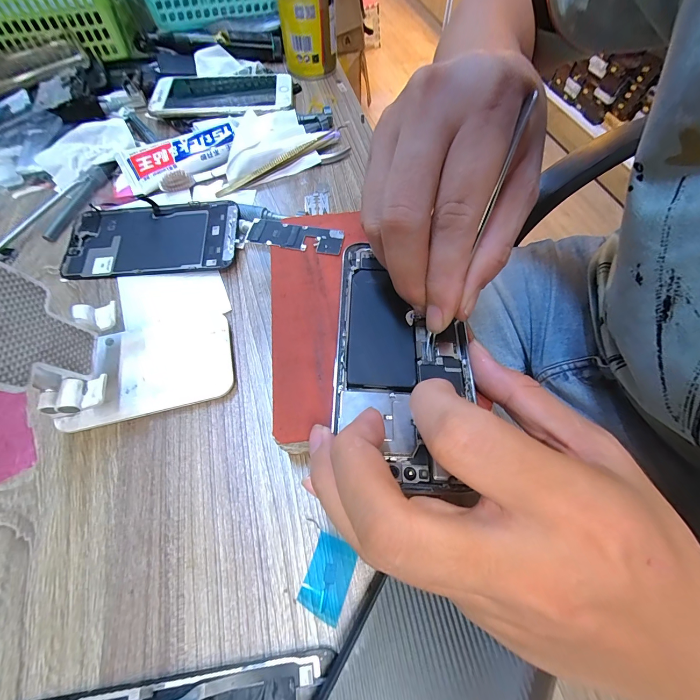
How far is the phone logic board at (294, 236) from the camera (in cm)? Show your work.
Edges: (248, 228), (342, 244)
Actual size ~ 6.6 cm
Size in the image = sqrt((342 - 248)**2 + (244 - 228)**2) = 95 px
Focal length ~ 320 px
Distance = focal length * actual size / size in the image = 320 * 6.6 / 95 = 22.2 cm
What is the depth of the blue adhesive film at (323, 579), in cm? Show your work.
Edges: (341, 538), (315, 616)
Actual size ~ 4.2 cm
Size in the image = sqrt((341 - 315)**2 + (616 - 538)**2) = 82 px
Distance = focal length * actual size / size in the image = 320 * 4.2 / 82 = 16.4 cm
